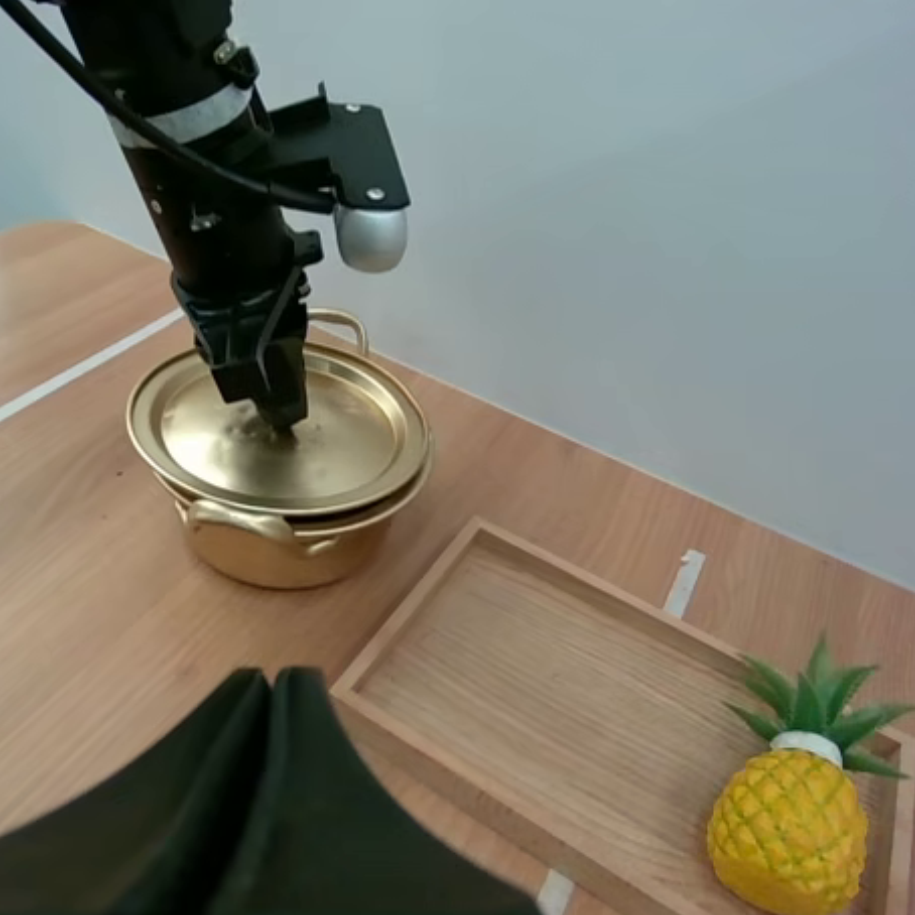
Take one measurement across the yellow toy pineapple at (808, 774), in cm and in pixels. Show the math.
True span ≈ 11.6 cm
Endpoints: (780, 913), (832, 664)
Span in the image = √((832 - 780)² + (913 - 664)²) = 254 px
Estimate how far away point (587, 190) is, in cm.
48.9
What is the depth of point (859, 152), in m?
0.403
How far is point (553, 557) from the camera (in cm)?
46.6
